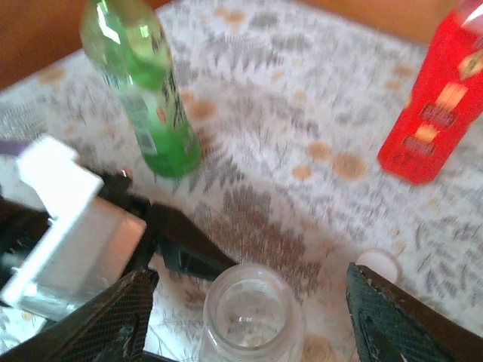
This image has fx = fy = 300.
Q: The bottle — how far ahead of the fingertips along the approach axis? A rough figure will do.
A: 6 inches
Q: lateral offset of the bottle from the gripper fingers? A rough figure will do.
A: right 5 inches
